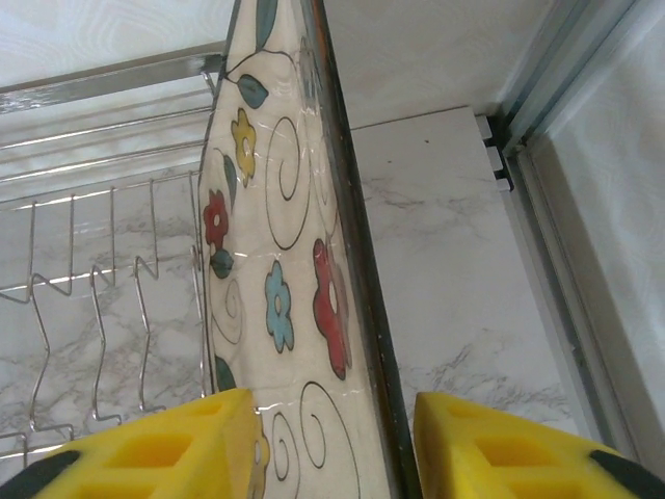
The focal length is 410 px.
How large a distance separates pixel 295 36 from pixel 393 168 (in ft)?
0.696

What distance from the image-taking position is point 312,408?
0.127 m

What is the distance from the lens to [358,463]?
0.097 metres

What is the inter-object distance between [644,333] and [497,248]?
4.25 inches

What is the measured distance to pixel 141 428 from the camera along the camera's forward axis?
0.071 meters

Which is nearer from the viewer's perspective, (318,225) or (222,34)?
(318,225)

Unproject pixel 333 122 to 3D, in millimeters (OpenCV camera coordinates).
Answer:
(0, -27, 84)

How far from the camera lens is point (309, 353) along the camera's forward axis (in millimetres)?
128

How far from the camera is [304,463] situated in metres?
0.134

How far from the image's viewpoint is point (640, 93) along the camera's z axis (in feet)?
0.777

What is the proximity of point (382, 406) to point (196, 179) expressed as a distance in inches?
11.33

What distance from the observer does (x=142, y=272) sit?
309 mm

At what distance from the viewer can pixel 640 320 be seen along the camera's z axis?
271mm

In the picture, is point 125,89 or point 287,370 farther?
point 125,89

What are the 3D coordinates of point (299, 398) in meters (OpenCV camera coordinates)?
(-0.011, 0.050, 0.139)

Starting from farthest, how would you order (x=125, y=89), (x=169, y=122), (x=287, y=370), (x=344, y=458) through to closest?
(x=169, y=122), (x=125, y=89), (x=287, y=370), (x=344, y=458)

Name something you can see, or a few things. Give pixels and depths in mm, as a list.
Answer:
- flowered square plate [281, 260]: 151 mm

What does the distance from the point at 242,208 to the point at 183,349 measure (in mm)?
142
